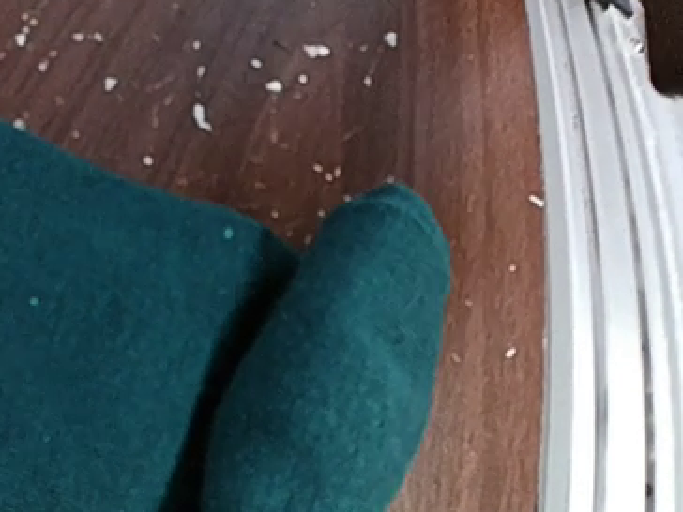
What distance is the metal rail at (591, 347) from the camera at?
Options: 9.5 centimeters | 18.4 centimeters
18.4 centimeters
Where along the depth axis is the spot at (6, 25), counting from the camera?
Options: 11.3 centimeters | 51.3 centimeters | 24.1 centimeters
11.3 centimeters
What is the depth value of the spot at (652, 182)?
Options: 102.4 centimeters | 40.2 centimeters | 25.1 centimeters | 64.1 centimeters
25.1 centimeters
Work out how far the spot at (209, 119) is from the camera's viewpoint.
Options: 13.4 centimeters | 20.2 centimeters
13.4 centimeters
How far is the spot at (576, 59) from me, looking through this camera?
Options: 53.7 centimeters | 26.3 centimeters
26.3 centimeters
